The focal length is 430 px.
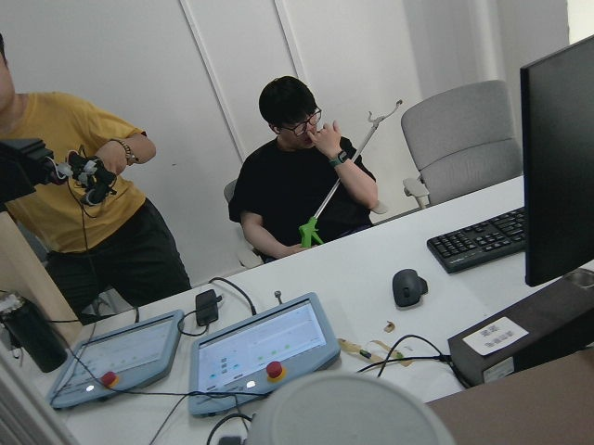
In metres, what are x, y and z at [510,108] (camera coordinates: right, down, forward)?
(0.849, -0.452, 1.711)

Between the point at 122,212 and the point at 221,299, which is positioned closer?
the point at 221,299

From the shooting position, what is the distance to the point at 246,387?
771mm

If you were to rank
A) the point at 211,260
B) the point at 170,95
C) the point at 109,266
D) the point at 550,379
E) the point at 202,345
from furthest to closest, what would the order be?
the point at 211,260 > the point at 170,95 > the point at 109,266 > the point at 202,345 > the point at 550,379

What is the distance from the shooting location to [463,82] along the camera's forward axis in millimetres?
2291

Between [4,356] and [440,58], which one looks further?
[440,58]

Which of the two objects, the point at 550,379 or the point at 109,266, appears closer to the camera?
the point at 550,379

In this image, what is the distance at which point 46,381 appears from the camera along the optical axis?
105.4 cm

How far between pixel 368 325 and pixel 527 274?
13.29 inches

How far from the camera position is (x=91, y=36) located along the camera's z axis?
204.0cm

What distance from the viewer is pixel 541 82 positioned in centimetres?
47.7

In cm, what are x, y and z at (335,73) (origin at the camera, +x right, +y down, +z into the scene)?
(19.4, -76.6, 222.7)

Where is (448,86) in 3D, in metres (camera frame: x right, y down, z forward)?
(0.810, -0.724, 2.307)

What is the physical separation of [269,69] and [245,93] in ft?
0.56

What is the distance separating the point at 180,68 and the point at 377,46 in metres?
1.00

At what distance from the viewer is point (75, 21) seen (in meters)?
2.01

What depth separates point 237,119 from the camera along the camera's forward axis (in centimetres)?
226.0

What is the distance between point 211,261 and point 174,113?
879 mm

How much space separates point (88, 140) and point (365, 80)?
1415 millimetres

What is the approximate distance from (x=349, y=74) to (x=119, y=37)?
1146 millimetres

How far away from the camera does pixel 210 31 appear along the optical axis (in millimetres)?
2081

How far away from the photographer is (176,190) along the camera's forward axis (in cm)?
236.8

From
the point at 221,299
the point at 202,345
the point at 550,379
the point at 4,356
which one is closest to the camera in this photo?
the point at 4,356
